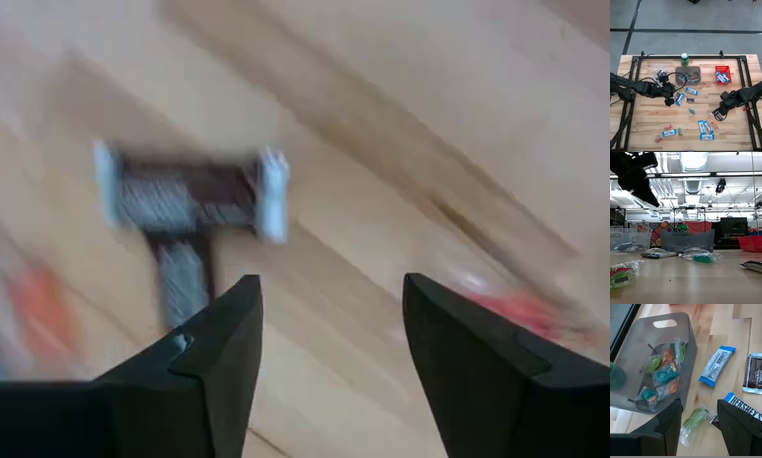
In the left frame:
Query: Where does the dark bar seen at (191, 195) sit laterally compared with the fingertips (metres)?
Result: left: 0.05 m
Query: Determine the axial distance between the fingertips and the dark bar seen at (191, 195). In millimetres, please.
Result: 56 mm
